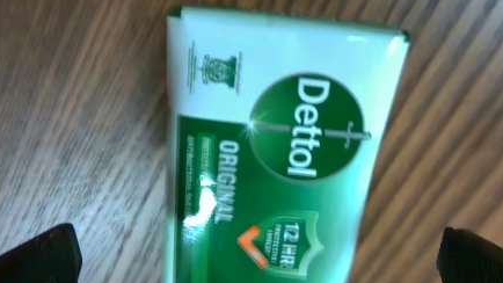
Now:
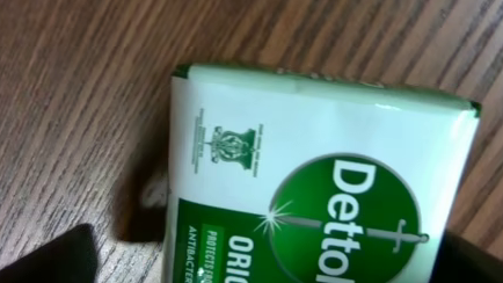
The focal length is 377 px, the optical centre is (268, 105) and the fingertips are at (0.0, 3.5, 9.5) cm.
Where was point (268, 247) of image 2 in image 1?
[249, 148]
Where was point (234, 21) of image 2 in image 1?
out of view
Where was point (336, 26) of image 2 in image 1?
out of view
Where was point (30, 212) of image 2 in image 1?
[46, 144]
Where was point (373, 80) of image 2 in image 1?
[331, 17]
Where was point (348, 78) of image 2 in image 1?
[311, 16]
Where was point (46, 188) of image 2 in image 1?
[59, 122]
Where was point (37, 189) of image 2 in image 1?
[51, 123]
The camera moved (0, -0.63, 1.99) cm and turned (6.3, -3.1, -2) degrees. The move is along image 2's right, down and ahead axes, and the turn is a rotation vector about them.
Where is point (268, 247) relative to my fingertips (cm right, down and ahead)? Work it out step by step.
Match in image 1: (249, 148)
Lens distortion: small
With the camera's turn undone = (249, 148) rotated by (-6.3, 3.1, 2) degrees = (267, 190)
Shift in y = 190 - 247 = -57 px
Pixels from centre = 190 - 105 = 85 px
Depth = (focal length · move down - pixels from centre · move ahead) / shift = (377 · (-0.63) - 85 · 1.99) / (-57) = (-237.51 - 169.15) / (-57) = -406.66 / (-57) = 7.1 cm
Right of the camera = (x - centre x) · depth / focal length = (268 - 268) · 7.1 / 377 = 0.0 cm
Down from the camera = (y - centre y) · depth / focal length = (247 - 105) · 7.1 / 377 = 2.7 cm
Offset = (right, down, depth) - fingertips = (0.0, 2.7, 7.1) - (0.0, 3.5, 9.5) = (0.0, -0.8, -2.4) cm
Is that point where the fingertips would close? maybe
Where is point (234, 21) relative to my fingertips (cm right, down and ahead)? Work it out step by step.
Match in image 1: out of view, so can't triangulate
Depth by eye ≈ 9.0 cm
Right of the camera = (x - centre x) · depth / focal length = (234 - 268) · 9.0 / 377 = -0.8 cm
Down from the camera = (y - centre y) · depth / focal length = (21 - 105) · 9.0 / 377 = -2.0 cm
Offset = (right, down, depth) - fingertips = (-0.8, -2.0, 9.0) - (0.0, 3.5, 9.5) = (-0.8, -5.5, -0.5) cm
Is that point where the fingertips would close? no
